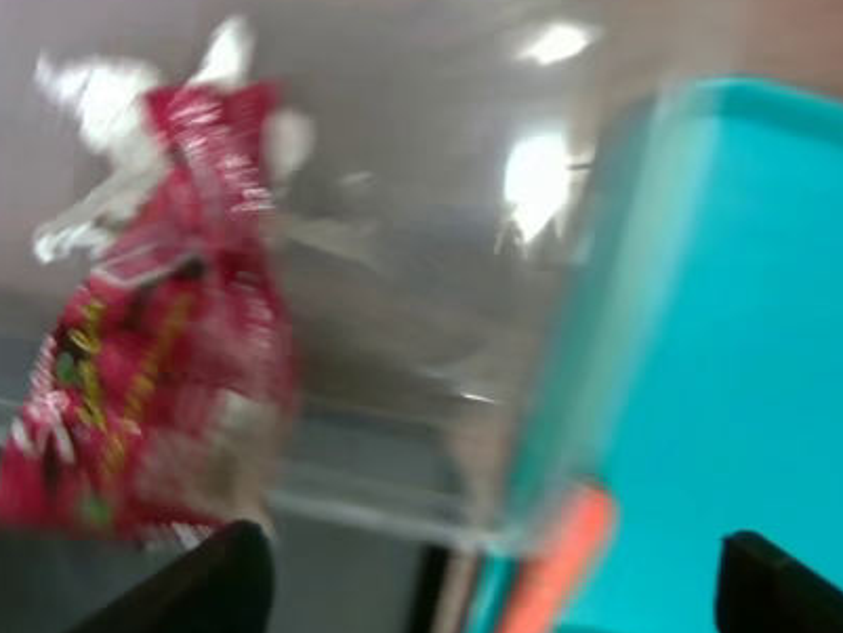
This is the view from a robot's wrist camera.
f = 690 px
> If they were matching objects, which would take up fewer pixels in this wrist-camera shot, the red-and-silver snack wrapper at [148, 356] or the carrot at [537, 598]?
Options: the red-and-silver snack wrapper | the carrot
the carrot
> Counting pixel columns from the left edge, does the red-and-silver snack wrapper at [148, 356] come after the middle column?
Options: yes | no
no
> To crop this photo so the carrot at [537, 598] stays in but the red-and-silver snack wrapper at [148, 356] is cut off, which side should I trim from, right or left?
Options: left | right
left
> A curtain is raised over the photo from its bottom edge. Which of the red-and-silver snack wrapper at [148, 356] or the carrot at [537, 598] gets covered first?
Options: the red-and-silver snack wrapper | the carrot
the carrot
